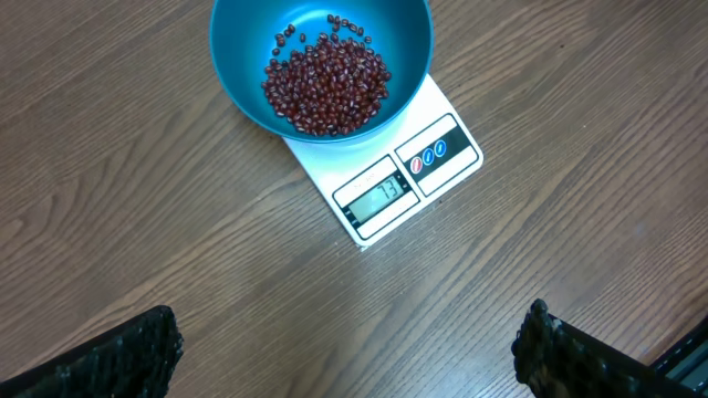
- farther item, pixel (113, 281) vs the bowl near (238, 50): Pixel (113, 281)
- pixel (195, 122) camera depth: 36.3 centimeters
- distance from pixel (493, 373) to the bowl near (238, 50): 38.2 centimeters
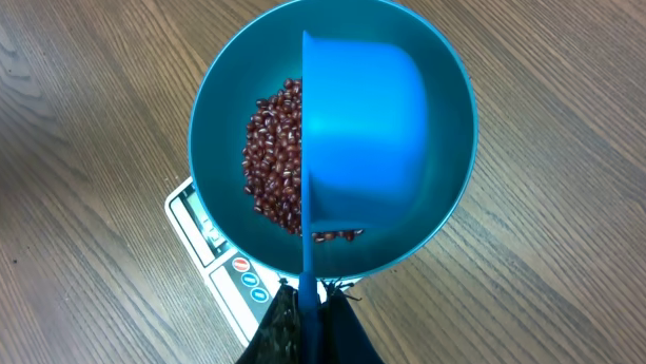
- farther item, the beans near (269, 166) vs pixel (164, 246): Pixel (164, 246)
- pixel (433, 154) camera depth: 21.3 centimeters
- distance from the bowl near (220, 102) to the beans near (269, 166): 5.3 centimeters
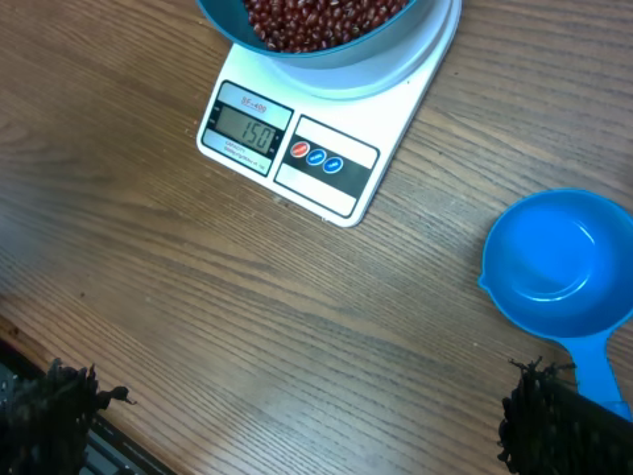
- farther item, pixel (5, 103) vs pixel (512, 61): Pixel (5, 103)
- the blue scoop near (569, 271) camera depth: 28.7 centimeters
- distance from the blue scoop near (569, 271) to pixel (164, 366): 33.1 centimeters
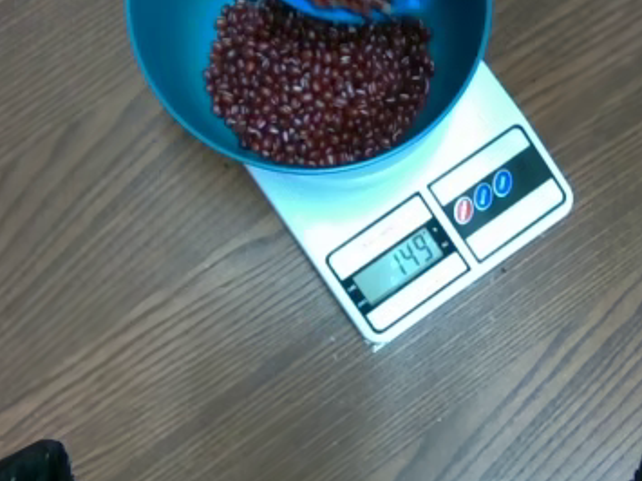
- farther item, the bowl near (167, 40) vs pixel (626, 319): Pixel (626, 319)
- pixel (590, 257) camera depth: 35.6 centimeters
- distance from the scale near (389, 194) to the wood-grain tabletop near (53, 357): 22.3 centimeters
